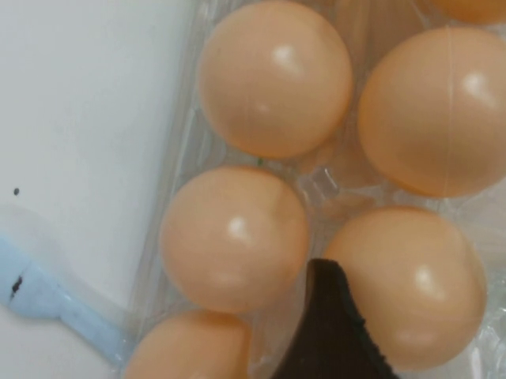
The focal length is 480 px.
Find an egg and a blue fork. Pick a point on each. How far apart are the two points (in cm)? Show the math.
Egg: pixel (407, 285), depth ≈ 11.6 cm
Blue fork: pixel (44, 300), depth ≈ 20.3 cm
Offset across the image ≈ 12.7 cm
Depth offset = 20.3 − 11.6 = 8.7 cm
Straight-line distance = √(offset across the image² + depth offset²) = √(12.7² + 8.7²) = 15.4 cm
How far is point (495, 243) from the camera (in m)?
0.154
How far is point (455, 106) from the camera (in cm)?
11.1
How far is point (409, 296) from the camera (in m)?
0.115
